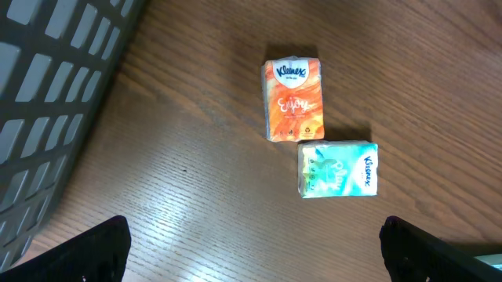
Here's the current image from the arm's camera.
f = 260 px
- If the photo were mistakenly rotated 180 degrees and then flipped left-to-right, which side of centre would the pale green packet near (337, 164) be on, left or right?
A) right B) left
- A
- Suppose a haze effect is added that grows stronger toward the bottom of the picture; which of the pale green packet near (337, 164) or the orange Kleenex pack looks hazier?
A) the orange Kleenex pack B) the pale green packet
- B
